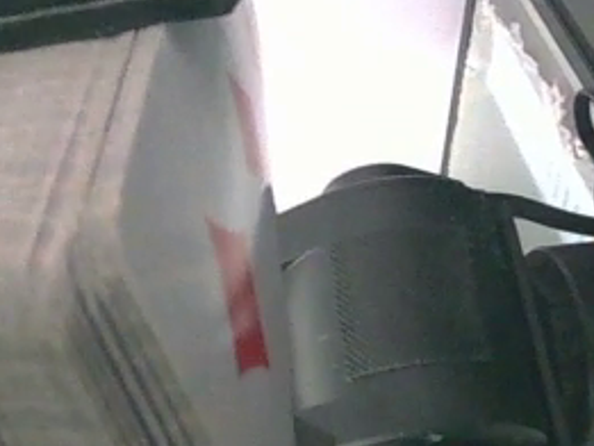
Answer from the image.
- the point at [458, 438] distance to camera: 207mm
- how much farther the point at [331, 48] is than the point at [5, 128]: 515mm
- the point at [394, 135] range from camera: 627mm
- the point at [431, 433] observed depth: 204mm
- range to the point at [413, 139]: 632mm
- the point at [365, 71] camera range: 583mm
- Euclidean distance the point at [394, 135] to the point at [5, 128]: 583mm
